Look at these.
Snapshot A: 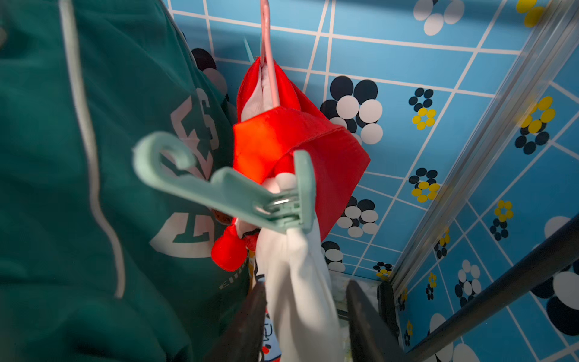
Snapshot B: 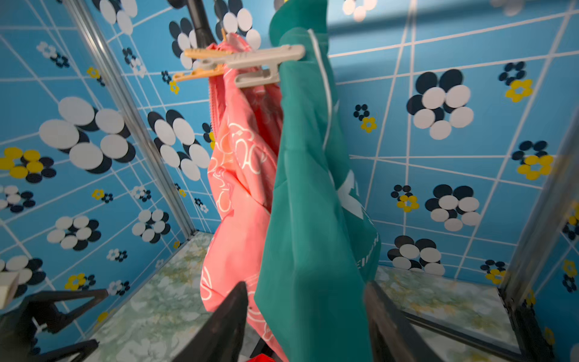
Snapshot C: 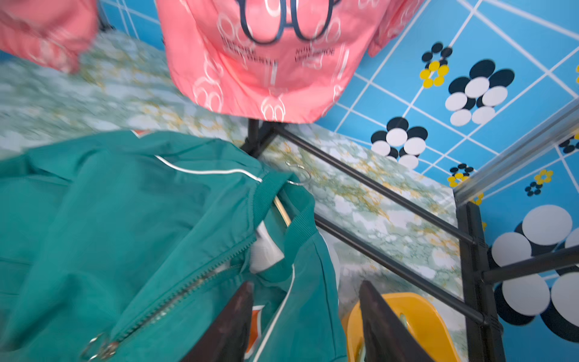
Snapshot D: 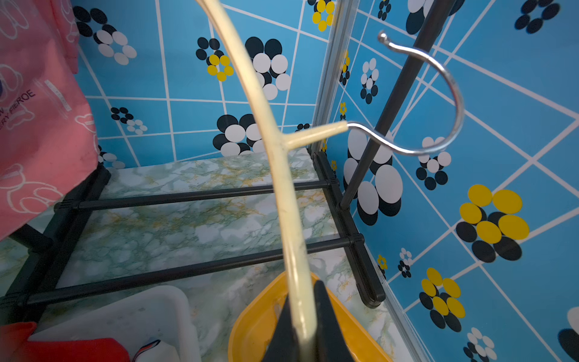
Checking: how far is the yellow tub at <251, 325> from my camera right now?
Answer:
Roughly 32.7 centimeters from the viewpoint.
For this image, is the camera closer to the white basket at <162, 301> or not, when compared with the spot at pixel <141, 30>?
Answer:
Yes.
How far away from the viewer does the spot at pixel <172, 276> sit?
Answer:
34.6 centimeters from the camera.
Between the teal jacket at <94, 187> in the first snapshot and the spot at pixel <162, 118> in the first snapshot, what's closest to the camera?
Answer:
It looks like the teal jacket at <94, 187> in the first snapshot is nearer.
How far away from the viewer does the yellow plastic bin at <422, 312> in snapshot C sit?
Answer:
The yellow plastic bin at <422, 312> in snapshot C sits about 31.8 centimeters away.
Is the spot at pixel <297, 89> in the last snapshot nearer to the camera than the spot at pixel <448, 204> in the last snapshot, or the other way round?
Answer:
The spot at pixel <448, 204> in the last snapshot is closest.
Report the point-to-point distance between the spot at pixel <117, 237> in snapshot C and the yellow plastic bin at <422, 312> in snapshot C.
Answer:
~41.0 centimeters
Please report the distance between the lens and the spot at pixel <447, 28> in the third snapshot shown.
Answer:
Around 39.5 centimeters.
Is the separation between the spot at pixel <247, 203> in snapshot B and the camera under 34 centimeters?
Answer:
Yes.
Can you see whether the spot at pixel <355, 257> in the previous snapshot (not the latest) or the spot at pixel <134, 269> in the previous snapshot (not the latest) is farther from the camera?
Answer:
The spot at pixel <355, 257> in the previous snapshot (not the latest) is the farther one.
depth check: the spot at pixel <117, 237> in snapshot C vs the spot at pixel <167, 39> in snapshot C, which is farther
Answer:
The spot at pixel <167, 39> in snapshot C is the more distant one.
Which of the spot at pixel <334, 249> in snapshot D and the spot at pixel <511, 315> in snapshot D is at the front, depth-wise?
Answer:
the spot at pixel <511, 315> in snapshot D
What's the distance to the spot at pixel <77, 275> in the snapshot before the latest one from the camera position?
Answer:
Somewhere near 15.9 centimeters.
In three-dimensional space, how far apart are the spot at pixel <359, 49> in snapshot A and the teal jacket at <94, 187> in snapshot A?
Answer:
Roughly 35.6 centimeters.
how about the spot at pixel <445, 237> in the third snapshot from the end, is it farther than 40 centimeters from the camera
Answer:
Yes.
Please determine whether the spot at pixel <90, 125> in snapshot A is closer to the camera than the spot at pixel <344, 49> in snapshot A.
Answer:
Yes.
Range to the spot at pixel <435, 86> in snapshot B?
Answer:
41.3 centimeters, roughly.
